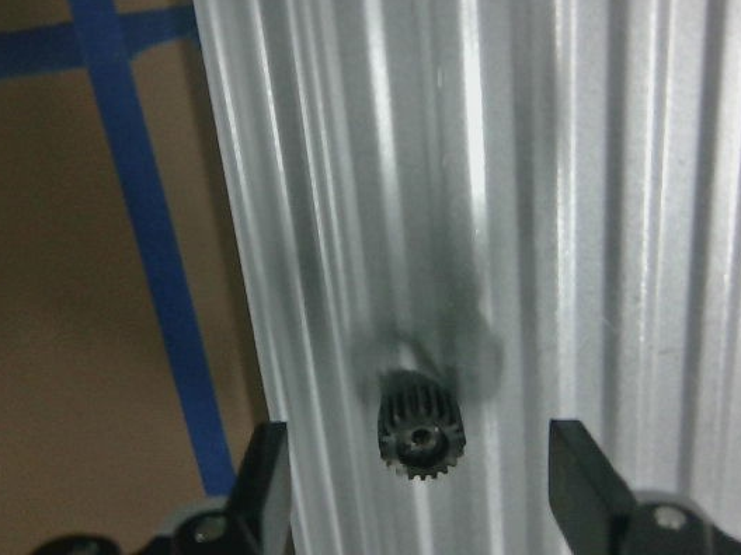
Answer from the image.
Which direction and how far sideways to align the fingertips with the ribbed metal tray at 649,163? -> Right 0.052 m.
